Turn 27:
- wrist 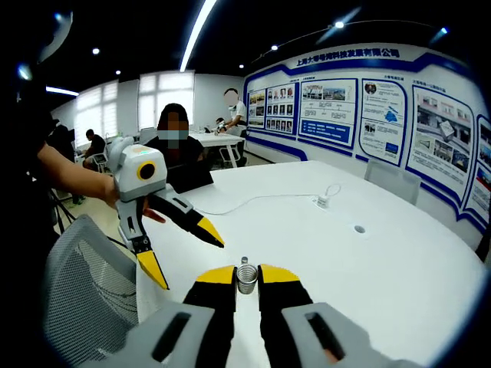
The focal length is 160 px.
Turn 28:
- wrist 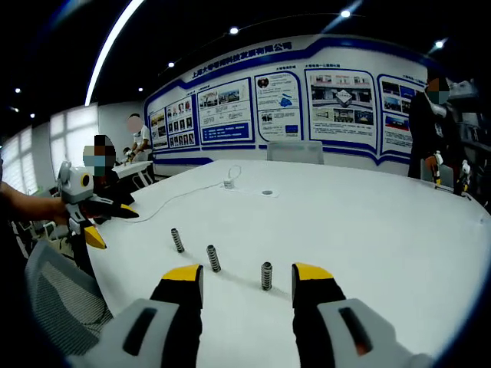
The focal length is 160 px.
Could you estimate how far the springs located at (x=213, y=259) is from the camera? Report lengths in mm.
259 millimeters
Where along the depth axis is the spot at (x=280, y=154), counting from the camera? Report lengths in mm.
1176 millimeters
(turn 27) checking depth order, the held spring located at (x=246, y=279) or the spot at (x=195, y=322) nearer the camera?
the spot at (x=195, y=322)
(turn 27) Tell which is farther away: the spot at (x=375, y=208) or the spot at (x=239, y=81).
the spot at (x=239, y=81)
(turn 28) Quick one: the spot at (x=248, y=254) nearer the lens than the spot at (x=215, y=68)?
yes
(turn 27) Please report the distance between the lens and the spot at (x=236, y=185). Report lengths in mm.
690 millimeters
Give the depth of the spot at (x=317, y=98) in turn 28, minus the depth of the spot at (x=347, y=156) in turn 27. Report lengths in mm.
-269 millimeters
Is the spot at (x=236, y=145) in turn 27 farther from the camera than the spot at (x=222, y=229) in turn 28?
yes
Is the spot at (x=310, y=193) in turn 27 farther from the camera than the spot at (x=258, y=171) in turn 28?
no
